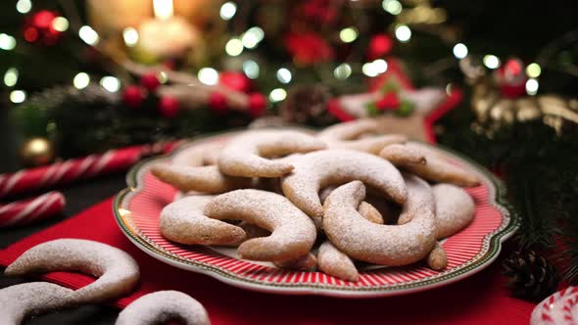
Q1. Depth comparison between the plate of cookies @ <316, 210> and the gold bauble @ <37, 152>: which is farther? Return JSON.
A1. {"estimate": "gold bauble"}

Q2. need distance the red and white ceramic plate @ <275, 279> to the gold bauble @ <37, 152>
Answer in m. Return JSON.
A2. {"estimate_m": 0.256}

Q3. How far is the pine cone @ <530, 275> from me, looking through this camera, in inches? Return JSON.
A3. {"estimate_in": 15.7}

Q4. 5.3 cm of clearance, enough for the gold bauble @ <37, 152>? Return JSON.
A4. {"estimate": true}

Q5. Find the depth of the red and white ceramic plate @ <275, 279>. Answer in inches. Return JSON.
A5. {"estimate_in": 14.8}

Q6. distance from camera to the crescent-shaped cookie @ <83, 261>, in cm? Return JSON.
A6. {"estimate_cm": 40.6}

